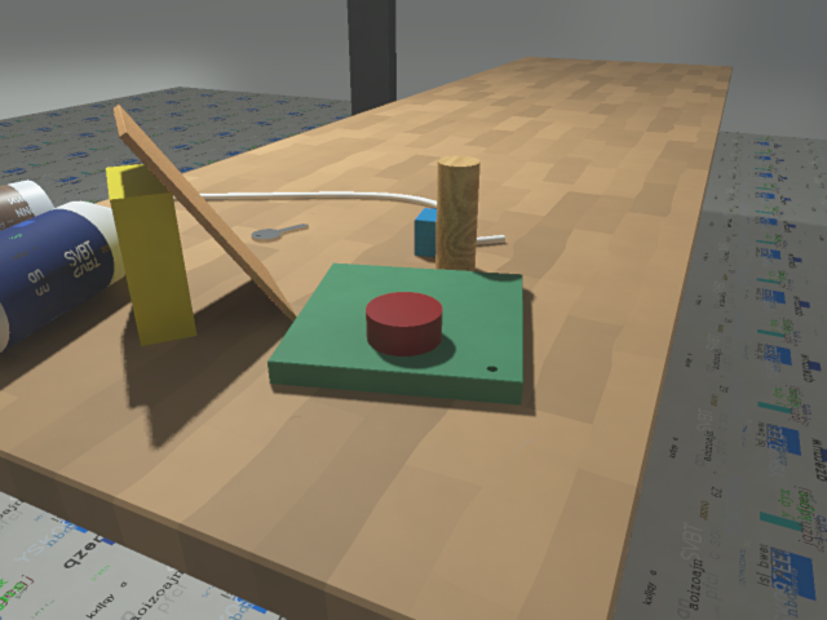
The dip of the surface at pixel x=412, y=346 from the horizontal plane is 90 deg.
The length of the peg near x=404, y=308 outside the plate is 1.9cm.
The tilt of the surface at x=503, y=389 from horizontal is 90 deg.
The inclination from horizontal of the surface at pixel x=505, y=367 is 0 deg.
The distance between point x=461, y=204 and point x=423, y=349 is 14.4cm.
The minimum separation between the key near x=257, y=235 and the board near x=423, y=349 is 10.1cm.
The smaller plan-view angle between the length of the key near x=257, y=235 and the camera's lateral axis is 49 deg.
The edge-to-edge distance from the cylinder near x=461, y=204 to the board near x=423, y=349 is 1.9cm.
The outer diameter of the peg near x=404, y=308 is 4.4cm.
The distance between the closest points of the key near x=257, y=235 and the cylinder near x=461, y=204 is 14.2cm.
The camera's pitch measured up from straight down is 63 deg.
